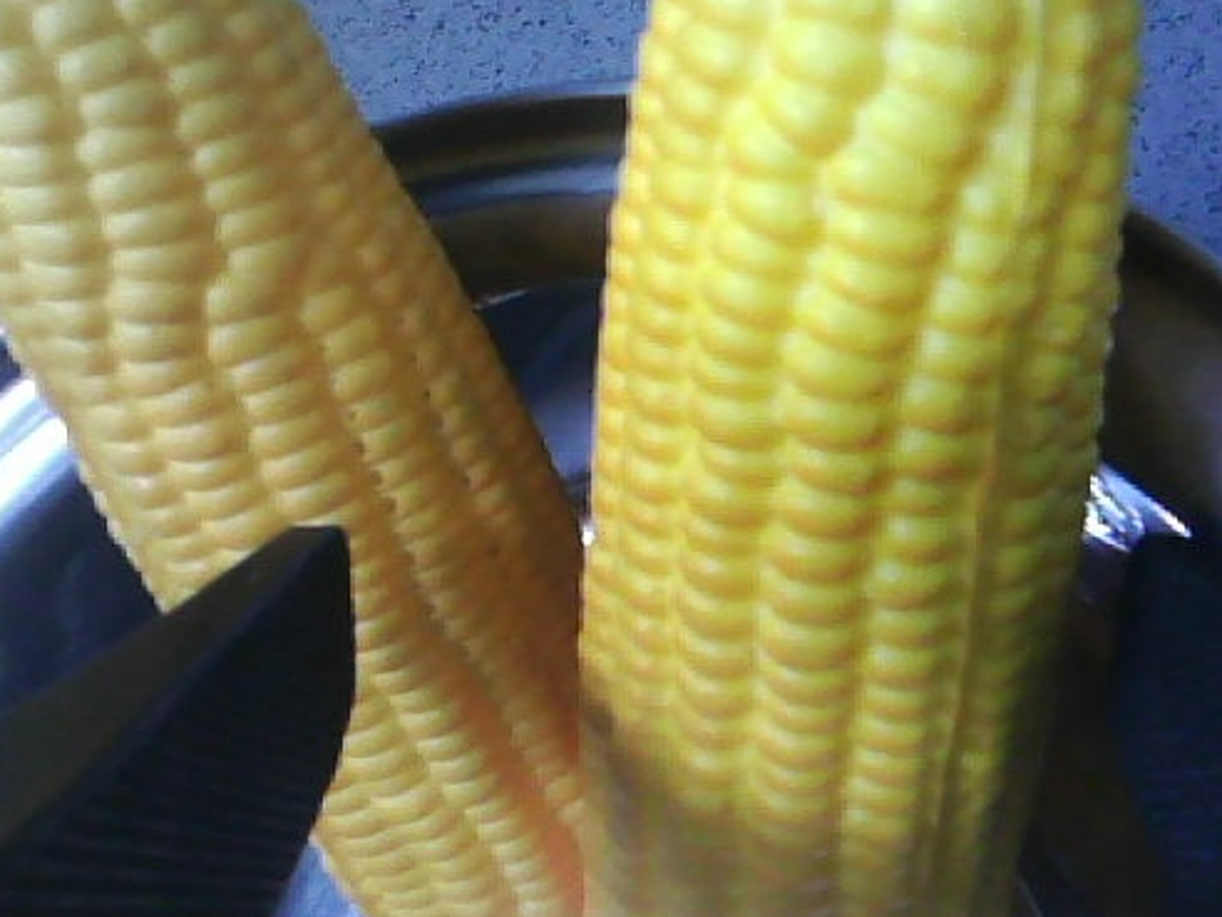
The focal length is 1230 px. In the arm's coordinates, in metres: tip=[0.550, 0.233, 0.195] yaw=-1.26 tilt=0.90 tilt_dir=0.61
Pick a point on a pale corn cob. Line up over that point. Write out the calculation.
Pale corn cob: pixel (860, 291)
Going straight down, the gripper lands at: (751, 618)
Error right in the picture: about 0.021 m
Error up in the picture: about 0.015 m
Picture right, in the arm's axes = (cos(yaw), sin(yaw)) = (cos(-1.26), sin(-1.26)) = (0.306, -0.952)
Picture up, in the arm's axes = (-sin(yaw), cos(yaw)) = (0.952, 0.306)
Move = error right * picture right + error up * picture up = 0.021 * (0.306, -0.952) + 0.015 * (0.952, 0.306) = (0.021, -0.015) m
Goal = tip + move = (0.550, 0.233) + (0.021, -0.015) = (0.571, 0.218) m
Distance to move = sqrt(0.021^2 + (-0.015)^2) = 0.026 m
Lined up before the move (within 0.02 m)? 0.026 >= 0.02, so no
